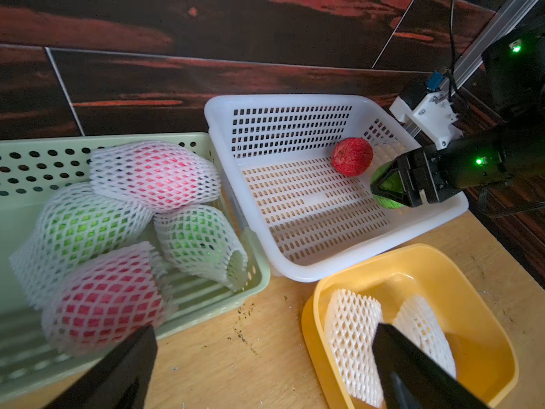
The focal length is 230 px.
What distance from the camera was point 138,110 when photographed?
27.6cm

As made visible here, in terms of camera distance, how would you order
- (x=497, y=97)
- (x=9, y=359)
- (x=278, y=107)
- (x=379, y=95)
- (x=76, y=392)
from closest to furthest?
(x=76, y=392)
(x=9, y=359)
(x=497, y=97)
(x=278, y=107)
(x=379, y=95)

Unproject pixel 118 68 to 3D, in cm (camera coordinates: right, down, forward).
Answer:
(-16.3, -13.4, 23.4)

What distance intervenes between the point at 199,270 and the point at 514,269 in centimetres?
60.6

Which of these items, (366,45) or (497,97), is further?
(366,45)

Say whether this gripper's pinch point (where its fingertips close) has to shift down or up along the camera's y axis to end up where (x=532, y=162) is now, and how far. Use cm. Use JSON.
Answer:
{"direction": "up", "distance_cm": 8.7}

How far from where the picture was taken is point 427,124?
30.7 cm

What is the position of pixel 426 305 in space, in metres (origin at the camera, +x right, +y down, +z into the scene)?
(0.199, 0.123, 0.307)

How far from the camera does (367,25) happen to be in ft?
1.109

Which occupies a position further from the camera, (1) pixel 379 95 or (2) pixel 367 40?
(1) pixel 379 95

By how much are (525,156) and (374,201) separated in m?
0.237

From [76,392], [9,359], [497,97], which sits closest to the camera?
[76,392]

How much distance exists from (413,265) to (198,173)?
328 mm

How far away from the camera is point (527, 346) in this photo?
1.244 feet

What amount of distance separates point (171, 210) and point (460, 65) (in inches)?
25.45

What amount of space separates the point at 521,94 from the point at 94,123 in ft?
1.413

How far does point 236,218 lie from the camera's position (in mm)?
255

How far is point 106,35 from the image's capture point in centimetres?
21.1

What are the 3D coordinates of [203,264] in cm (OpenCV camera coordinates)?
(-6.7, 5.6, 22.0)

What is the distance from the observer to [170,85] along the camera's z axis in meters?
0.273

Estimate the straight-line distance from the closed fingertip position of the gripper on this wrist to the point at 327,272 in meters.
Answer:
0.133

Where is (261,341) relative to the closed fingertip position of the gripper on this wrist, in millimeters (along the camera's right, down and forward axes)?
(-8, 94, 164)

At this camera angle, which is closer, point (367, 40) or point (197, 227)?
point (197, 227)

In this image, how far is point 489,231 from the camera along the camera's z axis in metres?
0.560

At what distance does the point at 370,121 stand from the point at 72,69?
1.462 ft

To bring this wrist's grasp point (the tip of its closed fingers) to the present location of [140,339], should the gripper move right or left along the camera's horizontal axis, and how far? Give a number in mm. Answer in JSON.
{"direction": "left", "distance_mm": 46}

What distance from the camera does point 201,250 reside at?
219 mm
